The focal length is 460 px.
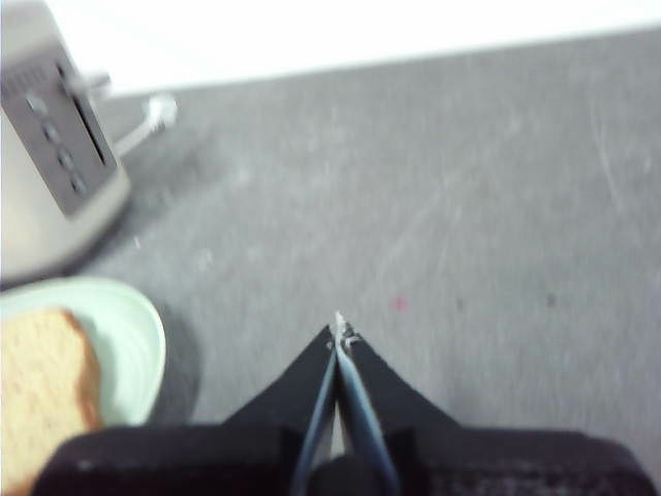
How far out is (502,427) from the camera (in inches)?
8.66

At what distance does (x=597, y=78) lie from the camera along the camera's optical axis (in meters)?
0.542

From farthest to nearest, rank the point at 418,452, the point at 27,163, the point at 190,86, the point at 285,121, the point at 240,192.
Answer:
the point at 190,86 > the point at 285,121 > the point at 240,192 > the point at 27,163 > the point at 418,452

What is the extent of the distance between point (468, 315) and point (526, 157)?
8.12 inches

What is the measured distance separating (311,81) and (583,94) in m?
0.372

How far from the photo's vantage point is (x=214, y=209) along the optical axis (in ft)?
1.401

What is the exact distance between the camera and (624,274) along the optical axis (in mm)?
285

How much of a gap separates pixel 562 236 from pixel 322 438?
27.8cm

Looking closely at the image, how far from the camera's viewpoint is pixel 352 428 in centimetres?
10.1

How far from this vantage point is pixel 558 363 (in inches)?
9.57

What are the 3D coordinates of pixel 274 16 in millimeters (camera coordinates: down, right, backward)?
(-351, -98, -712)

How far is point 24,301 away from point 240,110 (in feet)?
1.336

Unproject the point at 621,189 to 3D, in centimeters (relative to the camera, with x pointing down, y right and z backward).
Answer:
(-4.3, 21.5, -35.7)

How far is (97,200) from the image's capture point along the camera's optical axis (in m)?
0.382

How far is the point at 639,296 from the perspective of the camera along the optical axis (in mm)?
271

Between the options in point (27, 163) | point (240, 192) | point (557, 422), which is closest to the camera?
point (557, 422)

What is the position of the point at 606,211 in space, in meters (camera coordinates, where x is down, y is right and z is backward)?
(-0.025, 0.193, -0.338)

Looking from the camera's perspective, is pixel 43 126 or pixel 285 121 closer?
pixel 43 126

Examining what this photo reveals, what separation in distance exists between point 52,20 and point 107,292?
0.211 m

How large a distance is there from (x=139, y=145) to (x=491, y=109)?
1.401ft

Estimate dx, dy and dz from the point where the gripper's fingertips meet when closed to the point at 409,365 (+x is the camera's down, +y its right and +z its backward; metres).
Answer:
(0.036, 0.038, -0.133)

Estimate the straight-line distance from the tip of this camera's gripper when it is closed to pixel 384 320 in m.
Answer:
0.165

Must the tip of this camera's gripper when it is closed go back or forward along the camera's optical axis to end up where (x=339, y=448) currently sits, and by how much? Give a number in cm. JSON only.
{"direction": "forward", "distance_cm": 8.9}

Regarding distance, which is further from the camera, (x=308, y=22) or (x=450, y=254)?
(x=308, y=22)

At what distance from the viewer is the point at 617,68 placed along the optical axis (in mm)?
556

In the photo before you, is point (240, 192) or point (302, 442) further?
point (240, 192)

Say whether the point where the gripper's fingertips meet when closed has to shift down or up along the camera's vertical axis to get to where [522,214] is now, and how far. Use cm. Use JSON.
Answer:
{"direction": "up", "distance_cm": 5.4}
